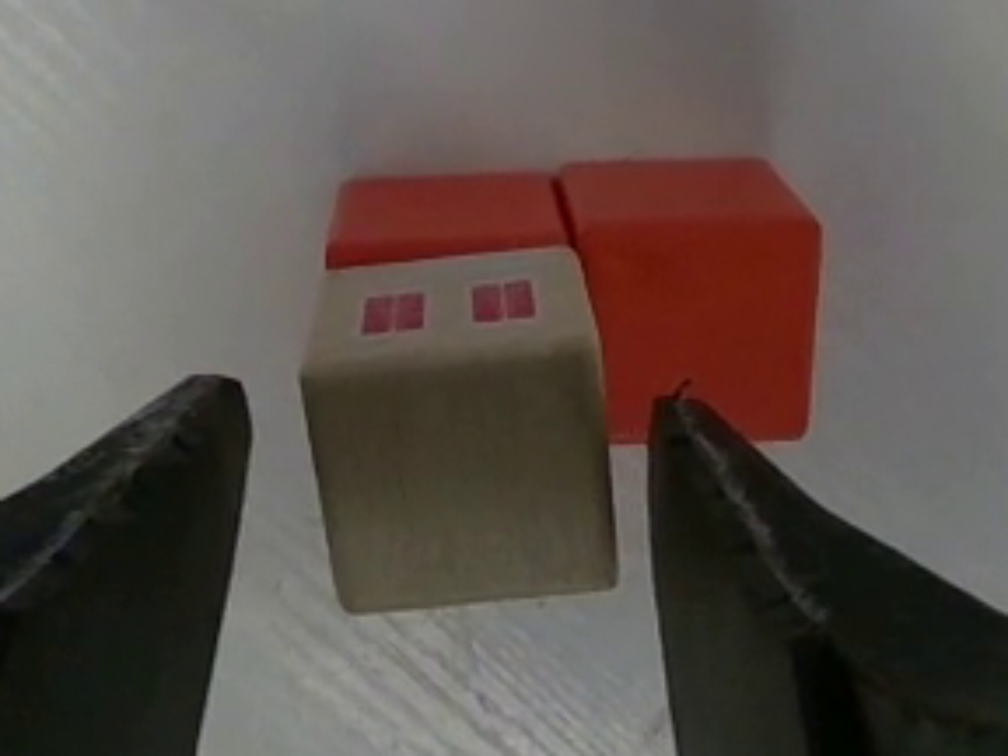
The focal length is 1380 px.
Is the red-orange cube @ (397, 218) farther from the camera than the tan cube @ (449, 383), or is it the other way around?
The red-orange cube
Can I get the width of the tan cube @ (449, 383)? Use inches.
1 in
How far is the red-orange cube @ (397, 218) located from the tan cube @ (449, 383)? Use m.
0.04 m
